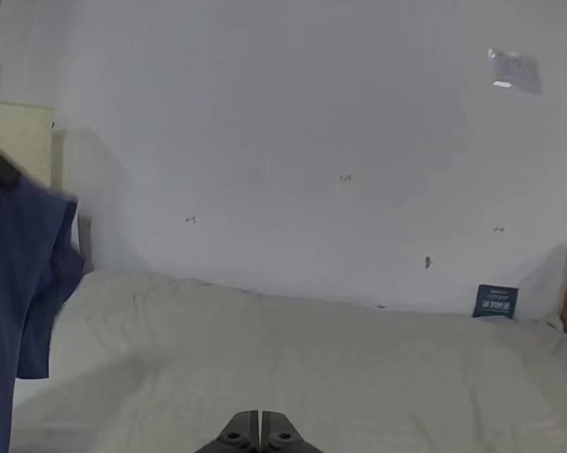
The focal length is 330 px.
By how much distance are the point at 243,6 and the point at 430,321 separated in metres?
1.482

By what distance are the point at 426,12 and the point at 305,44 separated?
52.0 centimetres

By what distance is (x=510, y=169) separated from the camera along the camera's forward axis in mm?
1071

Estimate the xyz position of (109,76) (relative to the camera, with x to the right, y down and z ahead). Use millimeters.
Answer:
(-893, -818, 1482)

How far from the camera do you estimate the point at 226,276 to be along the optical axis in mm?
1377

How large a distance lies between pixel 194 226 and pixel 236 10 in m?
1.000

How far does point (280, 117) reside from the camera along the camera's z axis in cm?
128.1

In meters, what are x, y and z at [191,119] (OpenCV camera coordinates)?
(-0.394, -0.476, 1.376)

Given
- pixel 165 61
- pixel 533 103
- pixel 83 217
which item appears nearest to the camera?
pixel 533 103

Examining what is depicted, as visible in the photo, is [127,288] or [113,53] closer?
[127,288]

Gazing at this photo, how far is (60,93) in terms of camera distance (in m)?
1.585

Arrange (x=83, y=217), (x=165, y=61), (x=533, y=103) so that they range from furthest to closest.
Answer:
(x=83, y=217)
(x=165, y=61)
(x=533, y=103)

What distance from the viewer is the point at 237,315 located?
0.983m

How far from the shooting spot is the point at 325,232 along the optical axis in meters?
1.265

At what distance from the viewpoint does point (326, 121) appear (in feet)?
4.059

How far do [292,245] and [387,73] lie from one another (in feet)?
2.544

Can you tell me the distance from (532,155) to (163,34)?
1693mm

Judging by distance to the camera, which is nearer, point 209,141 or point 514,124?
point 514,124

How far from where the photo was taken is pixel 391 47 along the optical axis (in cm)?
115.0

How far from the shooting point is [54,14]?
5.162 feet

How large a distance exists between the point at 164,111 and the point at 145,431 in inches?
52.98

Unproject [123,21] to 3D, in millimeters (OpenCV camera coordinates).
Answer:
(-826, -1135, 1440)

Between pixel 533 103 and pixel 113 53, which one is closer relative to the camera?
pixel 533 103
